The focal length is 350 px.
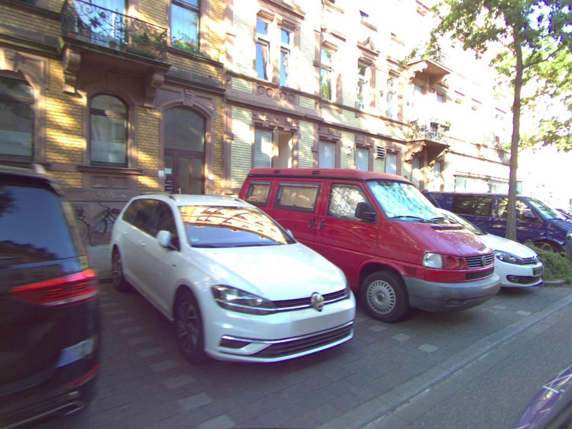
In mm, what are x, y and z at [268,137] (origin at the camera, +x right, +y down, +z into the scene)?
(-642, -2662, 12616)

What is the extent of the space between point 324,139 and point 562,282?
30.7ft

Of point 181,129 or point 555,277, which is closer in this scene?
point 555,277

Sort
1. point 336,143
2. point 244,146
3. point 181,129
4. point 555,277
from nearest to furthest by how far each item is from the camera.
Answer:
point 555,277 < point 181,129 < point 244,146 < point 336,143

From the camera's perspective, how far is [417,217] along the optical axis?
470cm

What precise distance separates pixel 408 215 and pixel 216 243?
2593 mm

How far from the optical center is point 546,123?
19390 mm

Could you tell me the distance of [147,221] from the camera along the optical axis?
452cm

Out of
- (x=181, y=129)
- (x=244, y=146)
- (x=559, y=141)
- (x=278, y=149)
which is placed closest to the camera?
(x=181, y=129)

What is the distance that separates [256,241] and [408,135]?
16.3m

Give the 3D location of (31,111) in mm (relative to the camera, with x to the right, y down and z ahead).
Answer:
(-6056, -2365, 8149)

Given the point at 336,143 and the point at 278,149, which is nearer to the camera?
the point at 278,149

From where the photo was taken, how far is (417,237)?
4.38 metres

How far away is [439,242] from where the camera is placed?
170 inches

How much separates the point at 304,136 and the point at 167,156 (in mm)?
5384

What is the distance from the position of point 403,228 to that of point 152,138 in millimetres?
7792

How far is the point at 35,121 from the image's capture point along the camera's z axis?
8.08m

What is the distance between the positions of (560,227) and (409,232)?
735cm

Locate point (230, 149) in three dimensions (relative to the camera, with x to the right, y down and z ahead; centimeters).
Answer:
(-179, -202, 1132)

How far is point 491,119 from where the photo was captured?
24.7 metres

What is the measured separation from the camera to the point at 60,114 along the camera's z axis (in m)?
8.35

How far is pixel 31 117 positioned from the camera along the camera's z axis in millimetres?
8168

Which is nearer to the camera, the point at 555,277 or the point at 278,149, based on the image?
the point at 555,277
